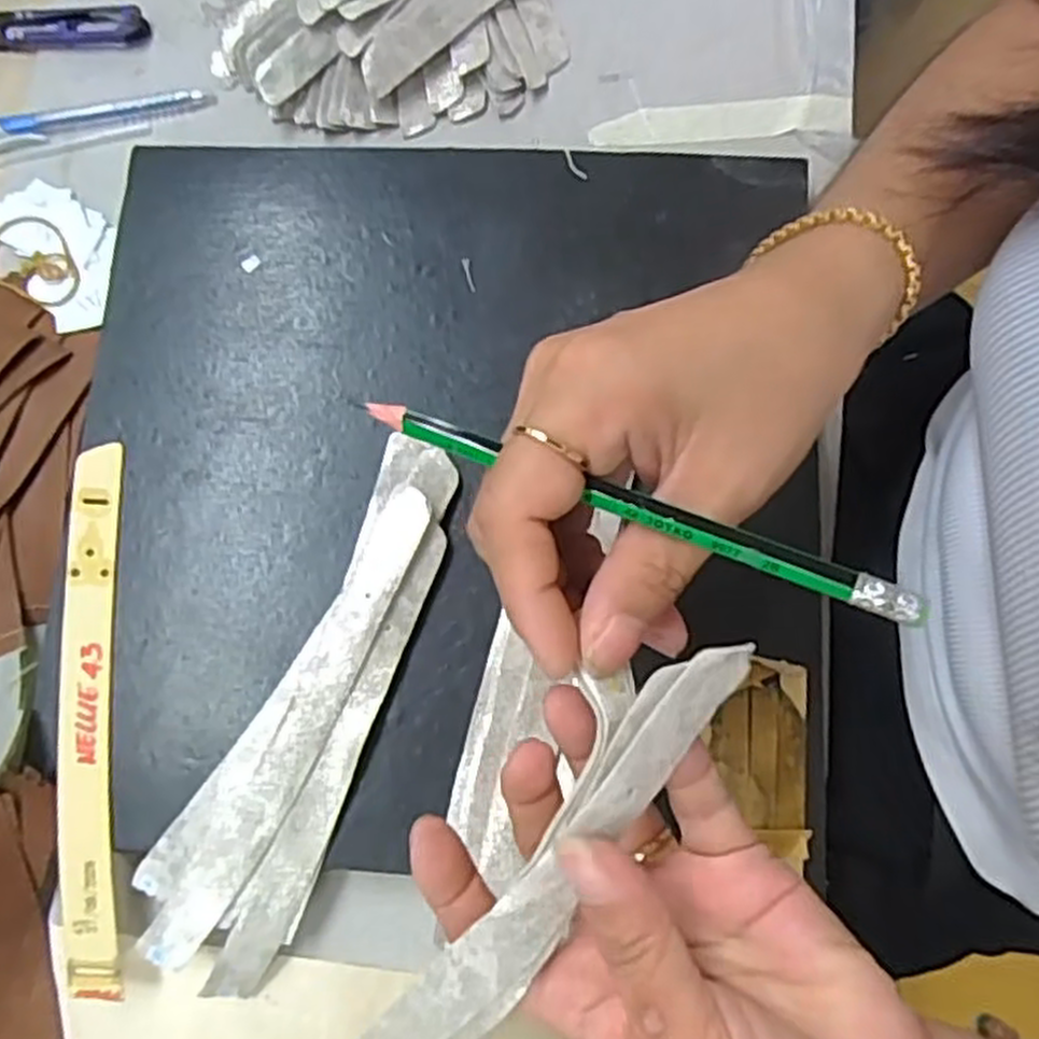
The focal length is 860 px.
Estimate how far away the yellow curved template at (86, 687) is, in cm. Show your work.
Edges: (90, 450), (90, 998)
Physical span across the line of sight ≈ 21.1 cm
Span in pixels = 998 - 450 = 548 px
Distance from the camera = focal length · physical span / span in pixels = 860 · 21.1 / 548 = 33.1 cm
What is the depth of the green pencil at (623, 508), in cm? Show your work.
Edges: (362, 405), (923, 615)
Physical span across the line of sight ≈ 14.5 cm
Span in pixels = √((923 - 362)² + (615 - 405)²) = 599 px
Distance from the camera = focal length · physical span / span in pixels = 860 · 14.5 / 599 = 20.8 cm
